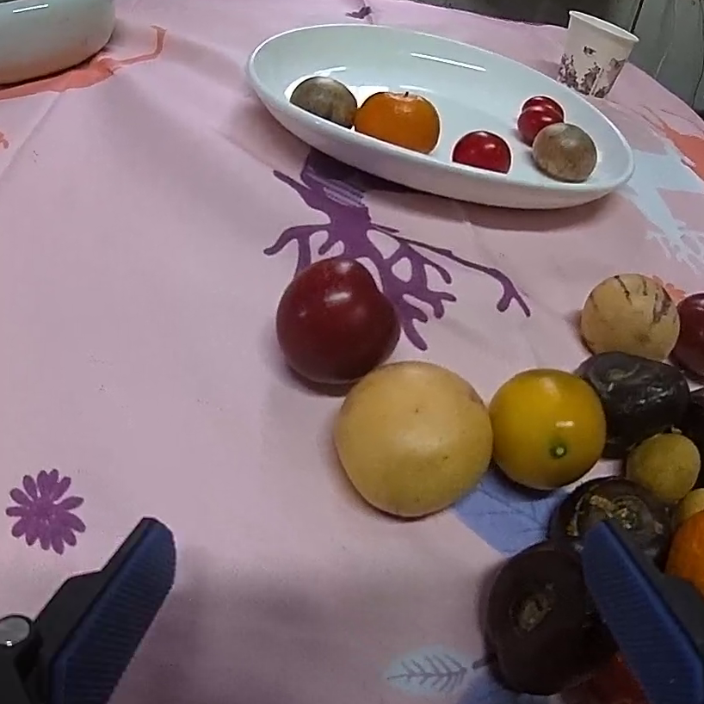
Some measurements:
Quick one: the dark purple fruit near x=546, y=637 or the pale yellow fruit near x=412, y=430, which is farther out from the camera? The pale yellow fruit.
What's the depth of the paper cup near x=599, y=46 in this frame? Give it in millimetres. 388 millimetres.
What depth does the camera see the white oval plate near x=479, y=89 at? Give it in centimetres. 37.1 centimetres.
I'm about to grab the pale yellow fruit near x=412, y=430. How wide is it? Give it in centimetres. 4.4 centimetres.
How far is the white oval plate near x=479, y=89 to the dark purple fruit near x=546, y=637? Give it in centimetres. 39.0 centimetres.
